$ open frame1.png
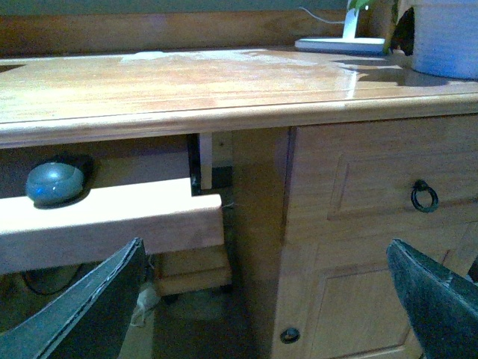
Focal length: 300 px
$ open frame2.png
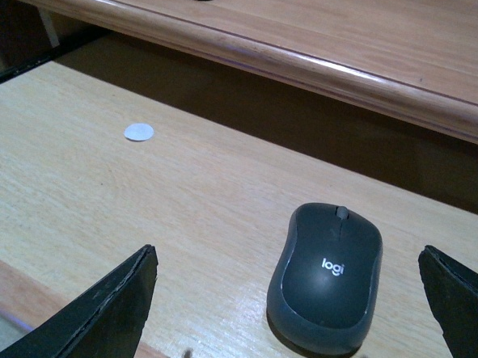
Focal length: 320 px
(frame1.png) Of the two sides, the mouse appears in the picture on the left.
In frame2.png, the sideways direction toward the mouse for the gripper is right.
